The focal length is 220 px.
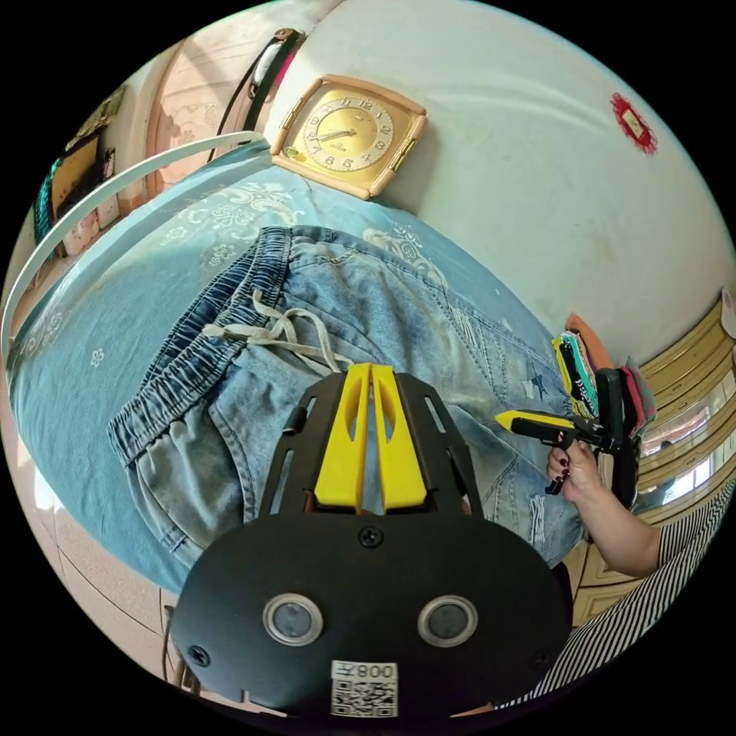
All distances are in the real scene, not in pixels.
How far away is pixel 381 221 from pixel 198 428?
70.7cm

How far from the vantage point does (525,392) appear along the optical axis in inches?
21.97

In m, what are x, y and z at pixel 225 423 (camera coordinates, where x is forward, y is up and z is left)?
(0.195, -0.053, 0.156)

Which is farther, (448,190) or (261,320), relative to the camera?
(448,190)

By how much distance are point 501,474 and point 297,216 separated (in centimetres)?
73.9

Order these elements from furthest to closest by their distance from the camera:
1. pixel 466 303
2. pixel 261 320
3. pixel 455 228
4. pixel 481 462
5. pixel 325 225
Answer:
pixel 455 228, pixel 466 303, pixel 325 225, pixel 481 462, pixel 261 320

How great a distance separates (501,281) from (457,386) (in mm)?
802

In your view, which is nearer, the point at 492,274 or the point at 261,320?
the point at 261,320

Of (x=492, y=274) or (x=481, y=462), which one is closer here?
(x=481, y=462)

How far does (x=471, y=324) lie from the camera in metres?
0.54

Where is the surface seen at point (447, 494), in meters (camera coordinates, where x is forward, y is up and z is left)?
(0.061, -0.039, -0.025)

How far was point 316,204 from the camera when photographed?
0.48 meters

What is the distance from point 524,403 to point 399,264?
51.5 centimetres

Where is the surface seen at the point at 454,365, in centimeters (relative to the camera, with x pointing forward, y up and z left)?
(42.4, 1.9, -17.3)

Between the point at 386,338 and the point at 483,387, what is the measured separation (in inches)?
10.57

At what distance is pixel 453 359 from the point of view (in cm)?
43.2

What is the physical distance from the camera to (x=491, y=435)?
0.37 m

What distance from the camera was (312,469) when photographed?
68 mm

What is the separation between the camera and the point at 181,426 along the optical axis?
0.538 feet

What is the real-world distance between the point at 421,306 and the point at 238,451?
41.8cm

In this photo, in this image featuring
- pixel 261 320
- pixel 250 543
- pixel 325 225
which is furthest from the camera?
pixel 325 225

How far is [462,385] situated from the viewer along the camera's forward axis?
0.41m

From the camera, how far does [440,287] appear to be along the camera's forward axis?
0.52 meters
